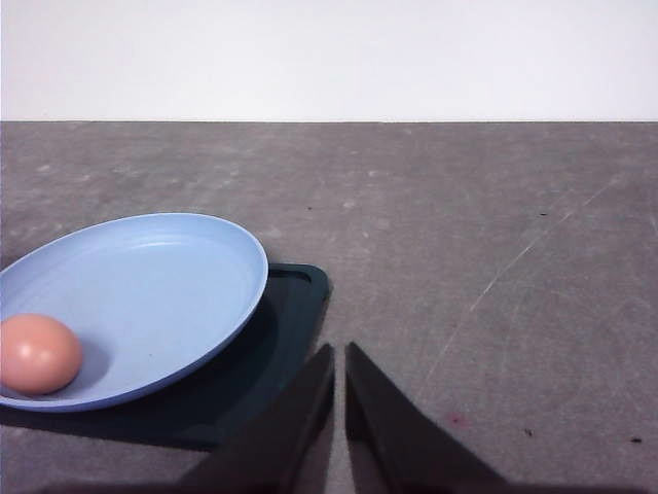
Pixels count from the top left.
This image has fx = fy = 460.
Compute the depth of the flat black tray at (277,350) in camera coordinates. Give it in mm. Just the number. 298
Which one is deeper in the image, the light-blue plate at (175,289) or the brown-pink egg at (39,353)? light-blue plate
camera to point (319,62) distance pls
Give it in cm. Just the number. 66.7
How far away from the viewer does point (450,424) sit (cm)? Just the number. 25.1
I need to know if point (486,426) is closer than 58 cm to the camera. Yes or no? Yes.
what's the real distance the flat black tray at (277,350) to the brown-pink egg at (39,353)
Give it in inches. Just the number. 5.2
